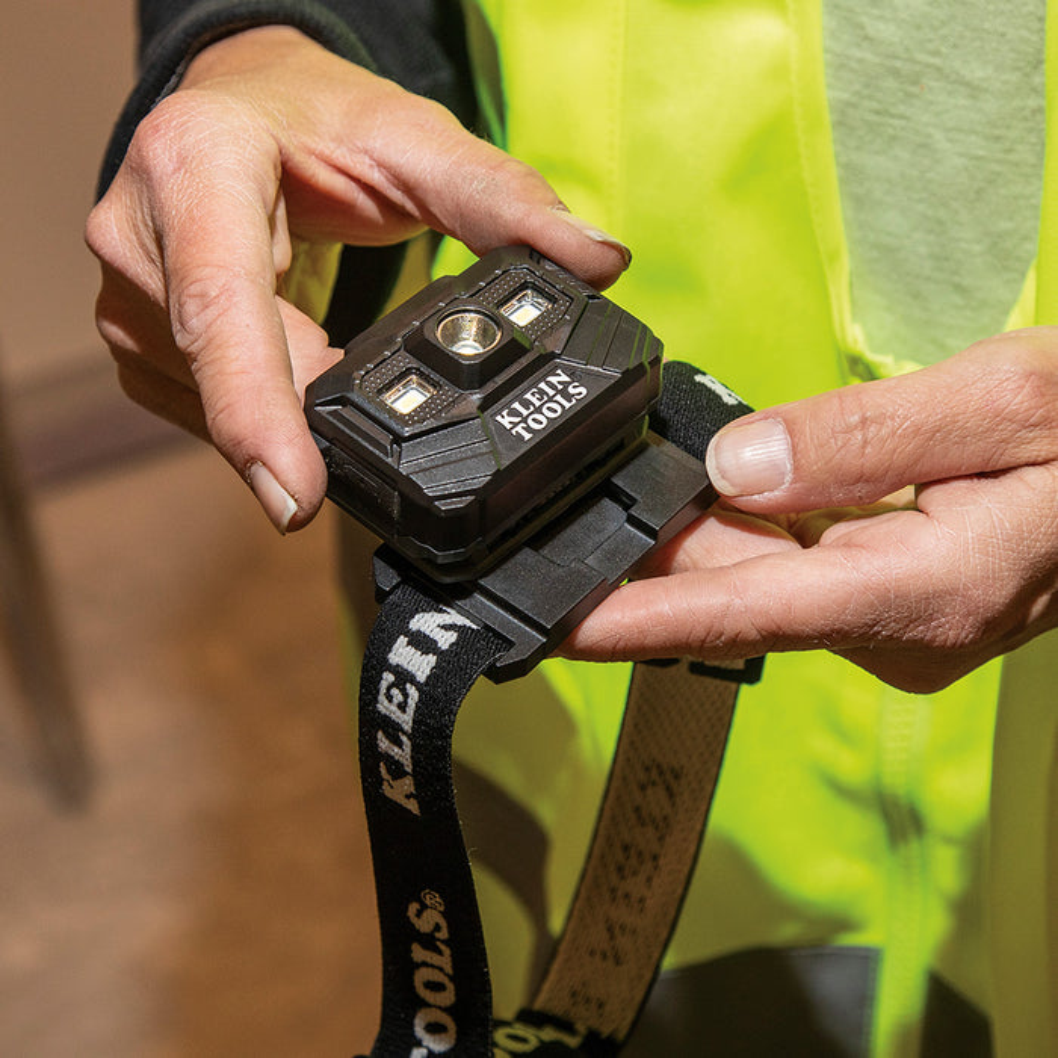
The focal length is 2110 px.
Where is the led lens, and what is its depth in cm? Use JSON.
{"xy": [467, 333], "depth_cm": 42.9}
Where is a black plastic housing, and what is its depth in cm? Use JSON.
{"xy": [484, 411], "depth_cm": 41.8}
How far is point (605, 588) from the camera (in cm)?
41.9
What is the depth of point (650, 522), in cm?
43.0
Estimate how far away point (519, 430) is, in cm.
41.3
